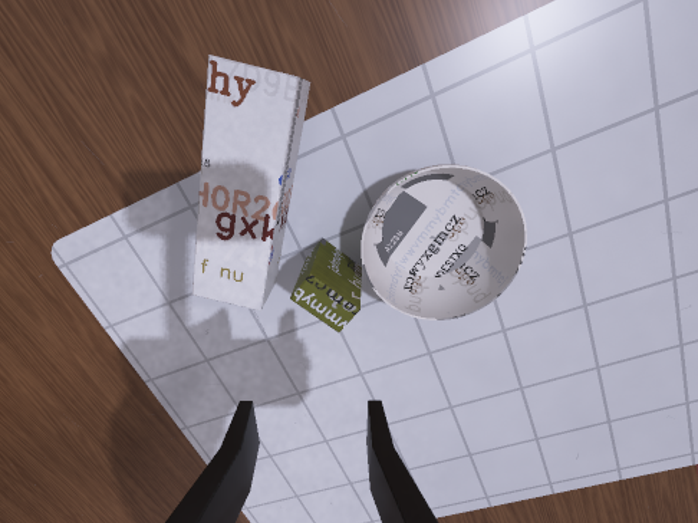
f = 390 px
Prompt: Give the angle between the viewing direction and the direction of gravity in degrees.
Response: 21

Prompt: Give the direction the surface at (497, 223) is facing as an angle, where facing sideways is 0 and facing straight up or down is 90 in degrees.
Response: 26

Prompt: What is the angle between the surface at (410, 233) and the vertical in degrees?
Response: 90

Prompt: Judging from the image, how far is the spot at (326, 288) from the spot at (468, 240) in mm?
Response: 103

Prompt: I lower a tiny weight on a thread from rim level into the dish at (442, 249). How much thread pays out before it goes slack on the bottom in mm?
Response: 36

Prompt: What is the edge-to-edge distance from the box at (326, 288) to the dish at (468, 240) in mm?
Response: 7

